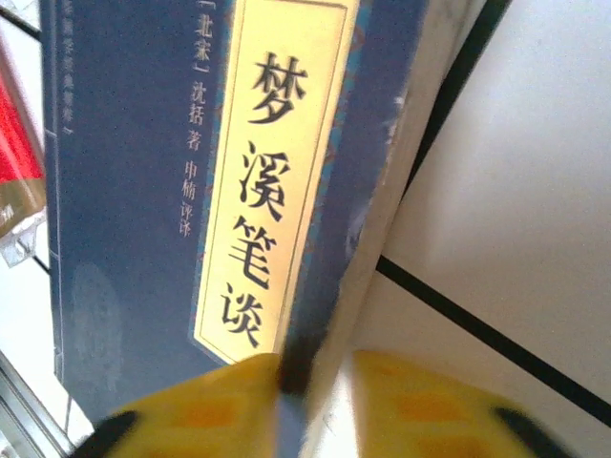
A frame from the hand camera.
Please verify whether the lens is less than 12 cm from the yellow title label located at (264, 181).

Yes

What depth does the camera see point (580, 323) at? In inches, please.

2.7 in

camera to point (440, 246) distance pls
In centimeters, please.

7.8 cm

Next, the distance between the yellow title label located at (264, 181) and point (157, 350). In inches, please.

2.9 in

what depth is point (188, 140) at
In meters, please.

0.091 m

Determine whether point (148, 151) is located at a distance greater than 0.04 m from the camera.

Yes

